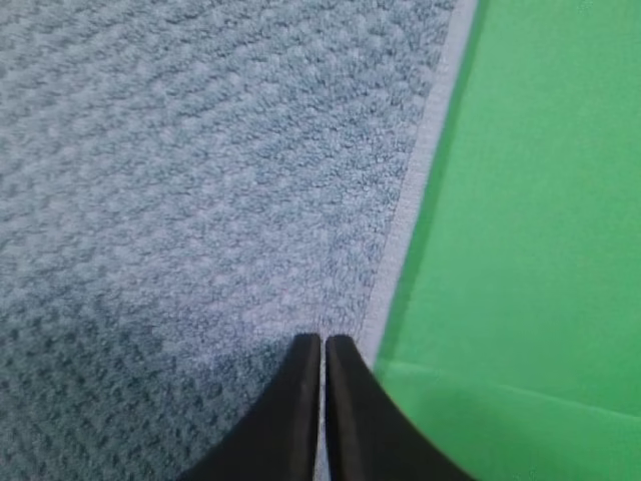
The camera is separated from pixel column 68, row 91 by 16.1 cm.
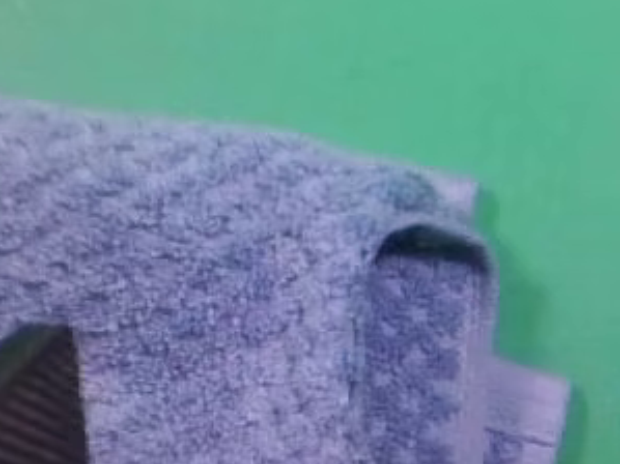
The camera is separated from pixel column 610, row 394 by 22.1 cm.
